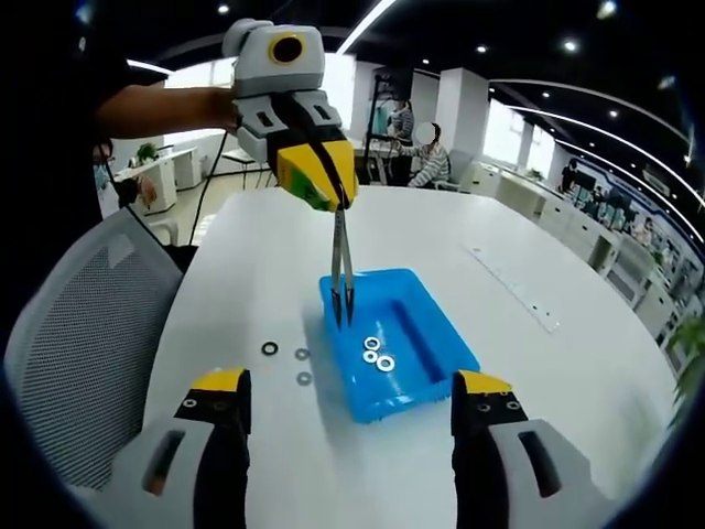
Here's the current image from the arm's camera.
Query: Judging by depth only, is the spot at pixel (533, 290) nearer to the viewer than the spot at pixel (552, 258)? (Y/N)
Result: Y
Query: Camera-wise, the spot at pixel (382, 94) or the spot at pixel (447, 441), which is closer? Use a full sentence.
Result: From the camera's viewpoint, the closer of the spot at pixel (382, 94) and the spot at pixel (447, 441) is the spot at pixel (447, 441).
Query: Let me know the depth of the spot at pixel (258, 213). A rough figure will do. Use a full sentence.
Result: In camera coordinates, the spot at pixel (258, 213) has a depth of 0.55 meters.
